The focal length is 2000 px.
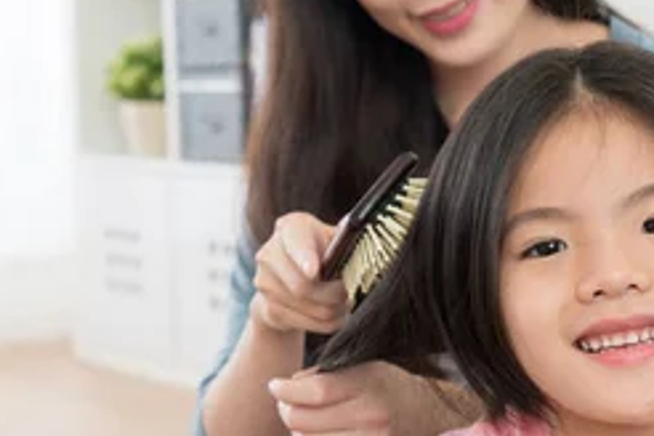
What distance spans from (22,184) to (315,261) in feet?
11.2

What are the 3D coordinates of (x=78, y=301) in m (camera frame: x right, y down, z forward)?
(-0.55, 0.18, 4.40)

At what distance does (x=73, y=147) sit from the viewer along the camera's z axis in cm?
439

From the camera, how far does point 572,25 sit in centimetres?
158

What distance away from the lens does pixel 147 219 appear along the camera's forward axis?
410 centimetres

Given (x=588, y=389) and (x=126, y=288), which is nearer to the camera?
(x=588, y=389)

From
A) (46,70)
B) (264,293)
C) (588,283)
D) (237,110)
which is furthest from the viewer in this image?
(46,70)

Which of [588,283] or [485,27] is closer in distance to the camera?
[588,283]

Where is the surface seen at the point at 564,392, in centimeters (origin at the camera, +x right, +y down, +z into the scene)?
(13, 9, 108)

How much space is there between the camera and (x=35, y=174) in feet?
15.0

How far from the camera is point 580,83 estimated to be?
112 cm

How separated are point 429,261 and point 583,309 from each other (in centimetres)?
10

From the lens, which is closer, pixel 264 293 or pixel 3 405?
pixel 264 293

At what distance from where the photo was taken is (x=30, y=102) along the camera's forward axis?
456 cm

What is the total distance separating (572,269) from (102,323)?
3.28 m

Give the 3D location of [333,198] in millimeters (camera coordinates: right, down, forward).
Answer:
(5, -16, 1583)

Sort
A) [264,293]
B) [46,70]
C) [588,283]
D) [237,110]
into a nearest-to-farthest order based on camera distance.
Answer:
[588,283] → [264,293] → [237,110] → [46,70]

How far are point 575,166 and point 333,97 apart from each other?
53cm

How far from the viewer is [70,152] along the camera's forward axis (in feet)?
15.1

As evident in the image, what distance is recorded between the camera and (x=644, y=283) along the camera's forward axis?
1.05 m

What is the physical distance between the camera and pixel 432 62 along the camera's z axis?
5.39 feet

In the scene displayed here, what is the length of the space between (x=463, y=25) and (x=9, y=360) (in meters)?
3.01

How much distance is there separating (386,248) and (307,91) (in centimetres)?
44
